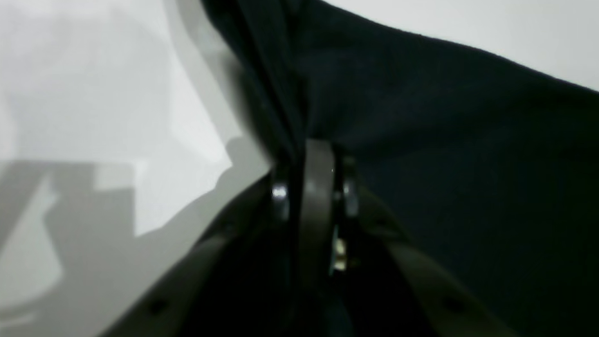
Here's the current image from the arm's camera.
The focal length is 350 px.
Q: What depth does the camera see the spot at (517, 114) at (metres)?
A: 0.174 metres.
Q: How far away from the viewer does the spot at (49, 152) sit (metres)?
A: 0.123 metres.
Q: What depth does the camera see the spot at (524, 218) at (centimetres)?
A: 16.9 centimetres.
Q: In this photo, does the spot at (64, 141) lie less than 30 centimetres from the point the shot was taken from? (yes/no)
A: Yes.
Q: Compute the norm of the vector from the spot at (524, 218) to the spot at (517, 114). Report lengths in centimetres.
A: 5.2 centimetres.
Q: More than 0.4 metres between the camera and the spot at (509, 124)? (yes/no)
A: No.
